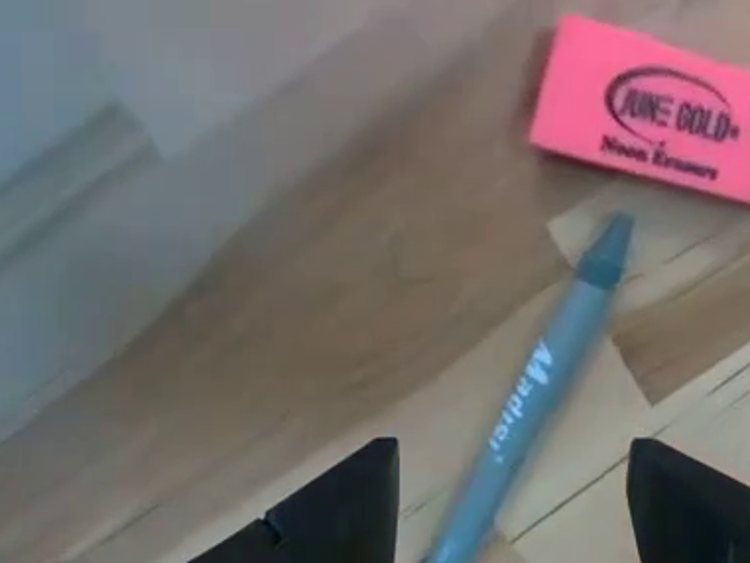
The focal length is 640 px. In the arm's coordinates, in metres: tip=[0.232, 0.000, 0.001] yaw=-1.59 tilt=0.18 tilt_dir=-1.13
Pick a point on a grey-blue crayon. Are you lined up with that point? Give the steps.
Grey-blue crayon: at (520, 443)
Where the gripper would land: (507, 438)
Offset right in the picture ≈ 0.003 m
Offset up in the picture ≈ -0.001 m
Picture right, in the arm's axes = (cos(yaw), sin(yaw)) = (cos(-1.59), sin(-1.59)) = (-0.019, -1.000)
Picture up, in the arm's axes = (-sin(yaw), cos(yaw)) = (1.000, -0.019)
Move = offset right × picture right + offset up × picture up = 0.003 × (-0.019, -1.000) + (-0.001) × (1.000, -0.019) = (-0.001, -0.003) m
Target = tip + move = (0.232, 0.000) + (-0.001, -0.003) = (0.231, -0.003) m
Length of the move = √((-0.001)² + (-0.003)²) = 0.003 m
Lined up (within 0.02 m)? 0.003 < 0.02, so yes
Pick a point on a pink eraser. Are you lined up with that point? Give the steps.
Pink eraser: at (666, 136)
Where the gripper would land: (507, 438)
Offset right in the picture ≈ 0.026 m
Offset up in the picture ≈ 0.056 m
Picture right, in the arm's axes = (cos(yaw), sin(yaw)) = (cos(-1.59), sin(-1.59)) = (-0.019, -1.000)
Picture up, in the arm's axes = (-sin(yaw), cos(yaw)) = (1.000, -0.019)
Move = offset right × picture right + offset up × picture up = 0.026 × (-0.019, -1.000) + 0.056 × (1.000, -0.019) = (0.056, -0.027) m
Target = tip + move = (0.232, 0.000) + (0.056, -0.027) = (0.288, -0.027) m
Length of the move = √(0.056² + (-0.027)²) = 0.062 m
Lined up (within 0.02 m)? 0.062 ≥ 0.02, so no
